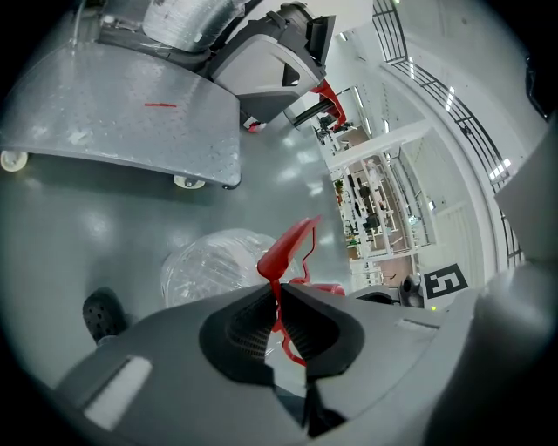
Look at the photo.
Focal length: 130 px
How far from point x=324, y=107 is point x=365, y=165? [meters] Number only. 1.446
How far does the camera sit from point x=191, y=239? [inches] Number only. 18.0
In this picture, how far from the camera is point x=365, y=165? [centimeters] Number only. 229.0
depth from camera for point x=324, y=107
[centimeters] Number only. 150.3
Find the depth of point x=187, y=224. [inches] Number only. 18.0
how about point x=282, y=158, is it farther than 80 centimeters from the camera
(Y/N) Y
